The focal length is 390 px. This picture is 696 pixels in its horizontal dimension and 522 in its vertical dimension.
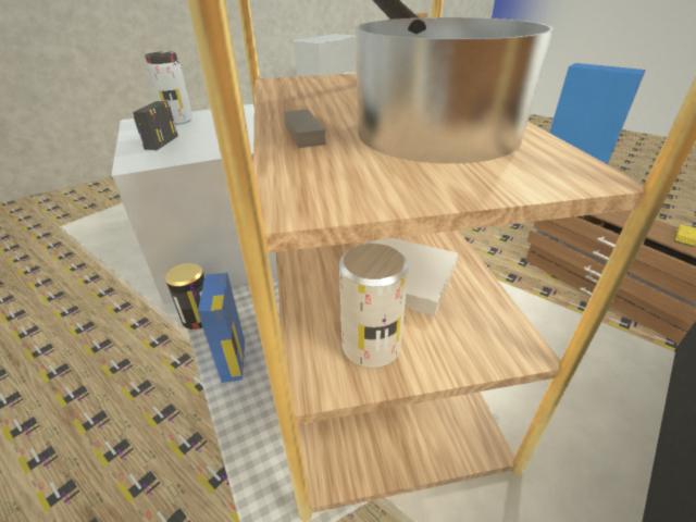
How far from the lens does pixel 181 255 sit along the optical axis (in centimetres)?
78.4

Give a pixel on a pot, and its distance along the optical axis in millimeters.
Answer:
(446, 84), 300 millimeters

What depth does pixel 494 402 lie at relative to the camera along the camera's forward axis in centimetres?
63.2

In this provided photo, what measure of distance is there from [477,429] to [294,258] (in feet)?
1.228

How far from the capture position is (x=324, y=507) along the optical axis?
0.503 m

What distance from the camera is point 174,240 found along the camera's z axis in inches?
30.02

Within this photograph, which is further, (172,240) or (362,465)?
(172,240)

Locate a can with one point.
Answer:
(372, 303)

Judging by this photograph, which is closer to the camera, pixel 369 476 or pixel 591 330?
pixel 591 330

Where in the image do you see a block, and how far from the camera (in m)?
(305, 128), 0.374 m

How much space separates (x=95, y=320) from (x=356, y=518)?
59.62 inches

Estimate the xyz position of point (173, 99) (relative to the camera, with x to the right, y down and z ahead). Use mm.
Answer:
(-377, -349, 841)

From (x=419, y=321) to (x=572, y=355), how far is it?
0.163m

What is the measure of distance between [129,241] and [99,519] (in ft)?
2.870

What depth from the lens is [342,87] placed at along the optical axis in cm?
57.0

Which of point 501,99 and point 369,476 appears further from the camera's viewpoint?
point 369,476

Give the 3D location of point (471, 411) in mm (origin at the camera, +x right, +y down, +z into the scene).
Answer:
(191, 234, 604)

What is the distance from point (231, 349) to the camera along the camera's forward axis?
0.626 meters

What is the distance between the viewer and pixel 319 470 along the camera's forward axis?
53.6 cm

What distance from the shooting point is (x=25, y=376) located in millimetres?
1622
